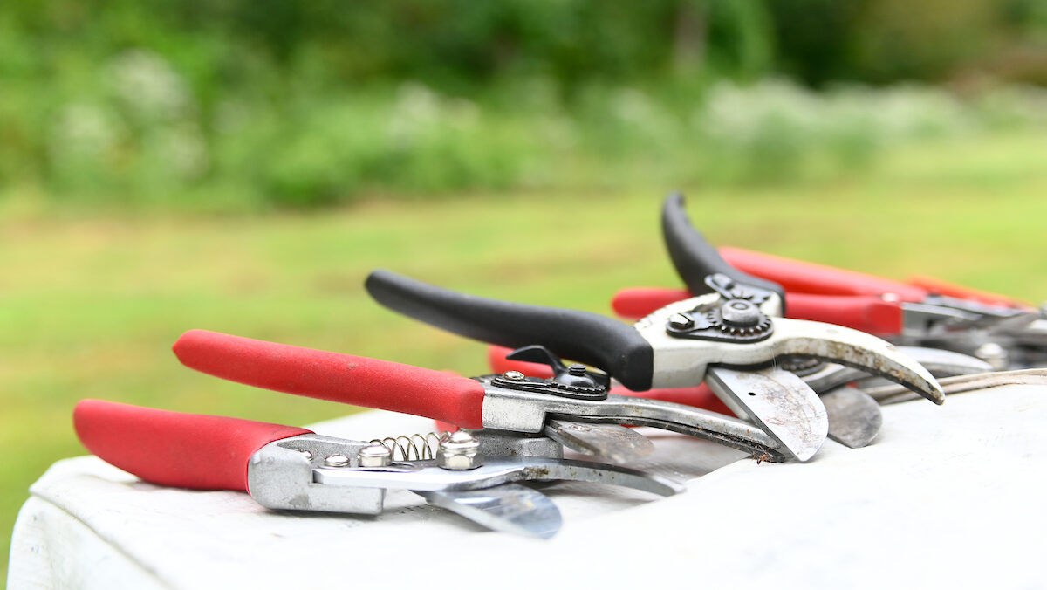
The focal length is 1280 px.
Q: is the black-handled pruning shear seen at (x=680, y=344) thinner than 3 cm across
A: No
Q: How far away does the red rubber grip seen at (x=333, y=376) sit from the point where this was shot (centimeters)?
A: Approx. 39.9 cm
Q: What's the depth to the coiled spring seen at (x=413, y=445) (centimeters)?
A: Approx. 41.2 cm
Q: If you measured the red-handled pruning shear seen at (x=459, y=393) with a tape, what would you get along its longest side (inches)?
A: Approx. 7.6 in
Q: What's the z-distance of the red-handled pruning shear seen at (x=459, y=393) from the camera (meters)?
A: Approx. 0.387 m
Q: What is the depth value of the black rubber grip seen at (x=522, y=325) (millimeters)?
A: Approx. 439 mm
